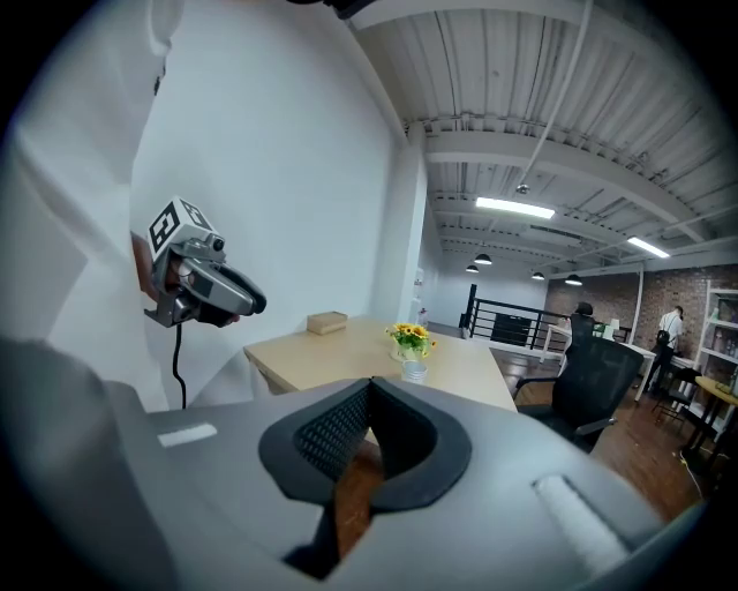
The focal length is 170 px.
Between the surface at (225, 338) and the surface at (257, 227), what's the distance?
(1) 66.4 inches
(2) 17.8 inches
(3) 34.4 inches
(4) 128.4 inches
2

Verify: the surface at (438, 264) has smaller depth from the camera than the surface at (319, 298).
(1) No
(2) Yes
1

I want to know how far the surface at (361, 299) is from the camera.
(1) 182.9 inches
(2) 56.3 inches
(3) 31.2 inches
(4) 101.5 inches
2

